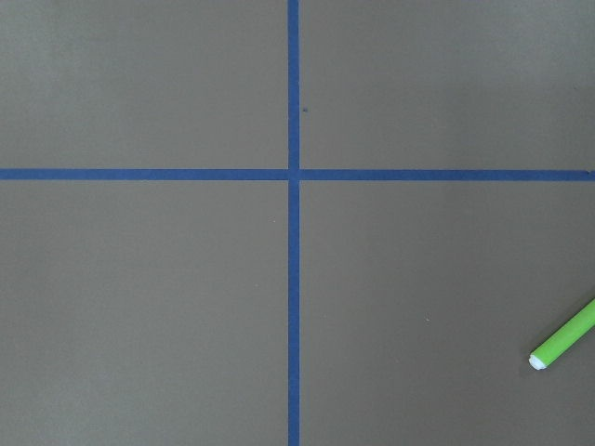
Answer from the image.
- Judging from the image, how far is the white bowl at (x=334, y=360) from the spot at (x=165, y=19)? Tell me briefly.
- The camera can't see the white bowl from here.
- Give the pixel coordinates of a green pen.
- (x=563, y=344)
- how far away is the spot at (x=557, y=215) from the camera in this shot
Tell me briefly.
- Around 403 millimetres.
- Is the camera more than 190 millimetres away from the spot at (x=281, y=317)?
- Yes
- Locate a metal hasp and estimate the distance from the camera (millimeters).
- No metal hasp in view, so I can't say.
